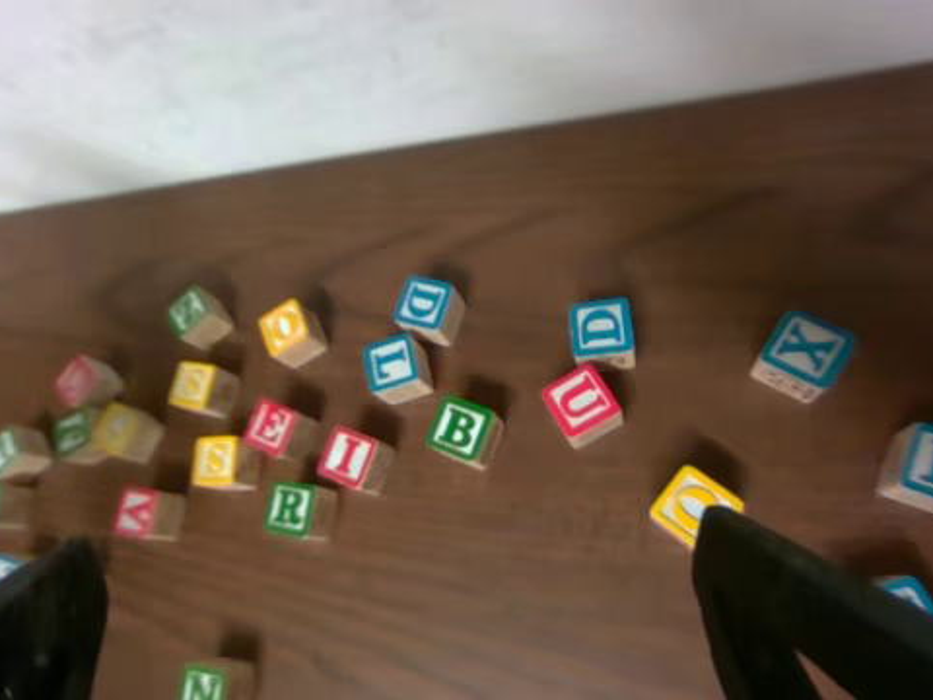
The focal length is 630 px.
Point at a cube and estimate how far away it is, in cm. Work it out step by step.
Position in the image: (691, 494)
Opposite edges: (675, 538), (717, 482)
Apparent span = sqrt((717 - 675)^2 + (538 - 482)^2) = 70 px
True span: about 3.2 cm
Distance = focal length * true span / apparent span = 630 * 3.2 / 70 = 28.8 cm
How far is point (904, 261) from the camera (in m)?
0.314
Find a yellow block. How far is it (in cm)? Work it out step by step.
Position in the image: (195, 372)
Opposite edges: (187, 409), (198, 362)
Apparent span = sqrt((198 - 187)^2 + (409 - 362)^2) = 48 px
True span: about 3.2 cm
Distance = focal length * true span / apparent span = 630 * 3.2 / 48 = 42.0 cm
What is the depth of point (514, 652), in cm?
32.5
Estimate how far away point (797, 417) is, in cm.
31.0
